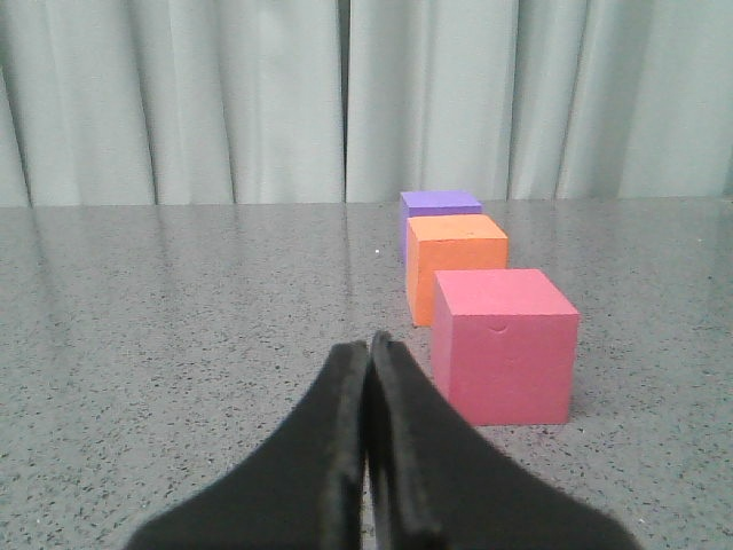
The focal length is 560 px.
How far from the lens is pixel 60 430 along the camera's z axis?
0.279 m

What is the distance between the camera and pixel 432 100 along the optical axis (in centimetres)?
69.8

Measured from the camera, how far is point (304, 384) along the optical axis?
1.036 feet

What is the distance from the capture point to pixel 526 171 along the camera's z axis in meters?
0.732

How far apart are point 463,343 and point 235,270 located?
0.917ft

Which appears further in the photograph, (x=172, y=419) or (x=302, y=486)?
(x=172, y=419)

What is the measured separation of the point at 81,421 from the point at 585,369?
0.275 meters

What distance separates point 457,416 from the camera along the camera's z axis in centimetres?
8.7

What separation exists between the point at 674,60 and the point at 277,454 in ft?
2.567

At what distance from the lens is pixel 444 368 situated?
0.282 m

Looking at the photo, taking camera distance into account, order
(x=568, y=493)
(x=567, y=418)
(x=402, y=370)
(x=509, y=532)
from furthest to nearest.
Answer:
(x=567, y=418)
(x=568, y=493)
(x=402, y=370)
(x=509, y=532)

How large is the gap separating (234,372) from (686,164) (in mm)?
677

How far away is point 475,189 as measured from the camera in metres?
0.733

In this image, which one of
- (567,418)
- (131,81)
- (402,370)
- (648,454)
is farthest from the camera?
(131,81)

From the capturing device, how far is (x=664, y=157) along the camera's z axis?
74.5 cm

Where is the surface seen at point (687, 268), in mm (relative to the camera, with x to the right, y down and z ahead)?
(276, 16, 488)

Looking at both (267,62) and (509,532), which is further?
(267,62)

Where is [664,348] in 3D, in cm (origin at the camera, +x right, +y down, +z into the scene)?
(18.5, 6.2, 35.2)

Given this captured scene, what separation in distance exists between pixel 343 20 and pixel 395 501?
2.216 ft

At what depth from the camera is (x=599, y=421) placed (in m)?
0.282

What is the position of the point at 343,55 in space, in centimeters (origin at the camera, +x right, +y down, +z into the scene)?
(-3.0, -23.7, 68.9)

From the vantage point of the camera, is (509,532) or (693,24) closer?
(509,532)

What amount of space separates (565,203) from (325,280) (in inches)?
15.31
